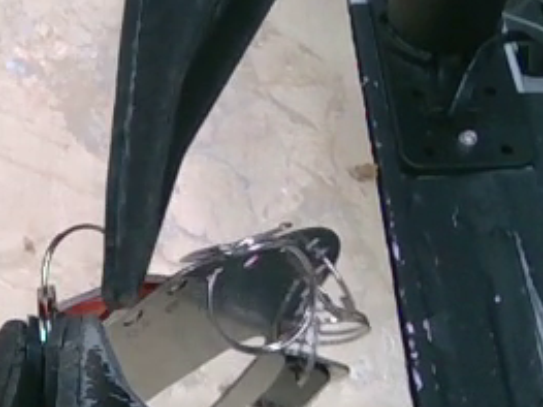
Nearer to camera: the surface at (480, 42), or the surface at (162, 118)?
[a] the surface at (480, 42)
[b] the surface at (162, 118)
Answer: b
Work out how far the surface at (473, 279) is from the camera's viewpoint.
[a] 0.232 meters
[b] 0.330 meters
[c] 0.468 meters
Answer: c
Is the surface at (91, 401) nearer than 0.2 meters to the camera or not?
[a] Yes
[b] No
Answer: a
Tell me how far it is between the surface at (480, 42) and the surface at (199, 228).
[a] 0.188 meters
[b] 0.291 meters
Answer: a
the camera and the surface at (508, 354) less than 0.2 meters apart?
[a] No
[b] Yes
Answer: a
Please compute the straight-line distance between the surface at (508, 354) and the surface at (162, 118).
[a] 0.358 meters
[b] 0.119 meters
[c] 0.206 meters
Answer: a
Check whether the distance from the camera to the surface at (226, 201) exceeds 0.4 meters.
[a] No
[b] Yes
Answer: b
